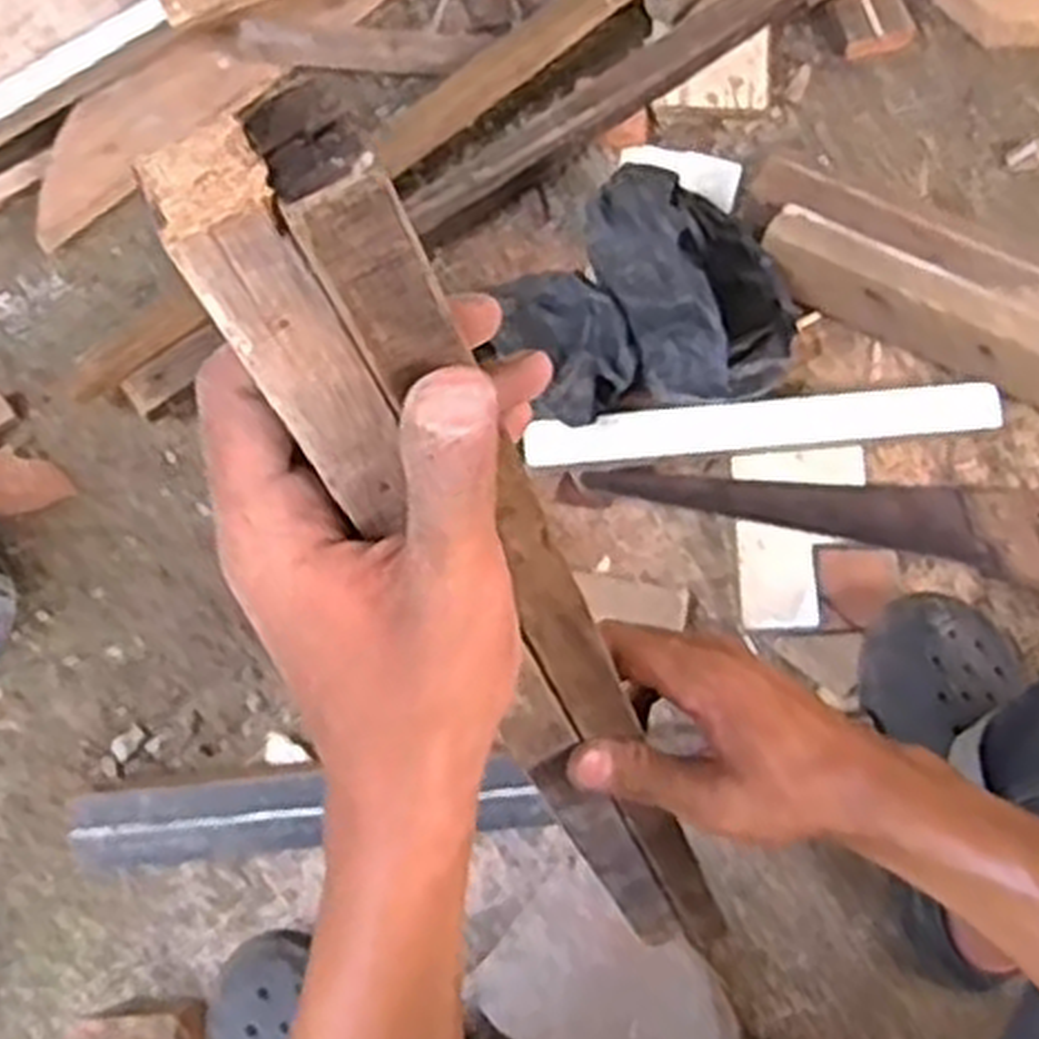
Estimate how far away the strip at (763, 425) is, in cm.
94.8
